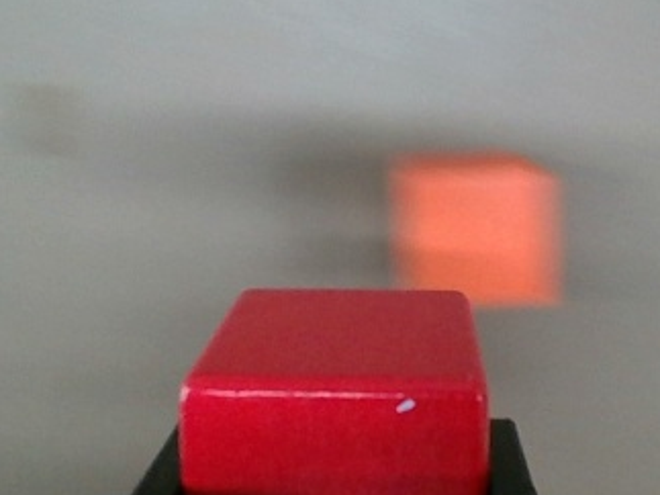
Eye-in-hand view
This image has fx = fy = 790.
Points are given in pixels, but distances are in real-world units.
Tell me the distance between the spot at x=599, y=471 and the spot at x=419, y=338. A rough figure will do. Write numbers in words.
two hundred fifty millimetres
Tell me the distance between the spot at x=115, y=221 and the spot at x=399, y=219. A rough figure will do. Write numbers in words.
one hundred nineteen millimetres
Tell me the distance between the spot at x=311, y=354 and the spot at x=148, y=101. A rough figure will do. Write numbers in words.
two hundred fourteen millimetres
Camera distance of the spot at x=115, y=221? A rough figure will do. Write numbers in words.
three hundred forty millimetres
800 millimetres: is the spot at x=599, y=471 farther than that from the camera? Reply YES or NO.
NO
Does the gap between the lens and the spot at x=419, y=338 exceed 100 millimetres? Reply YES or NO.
YES
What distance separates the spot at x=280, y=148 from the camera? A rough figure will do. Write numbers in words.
three hundred twenty-nine millimetres
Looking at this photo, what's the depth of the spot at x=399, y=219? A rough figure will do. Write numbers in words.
three hundred thirty-four millimetres
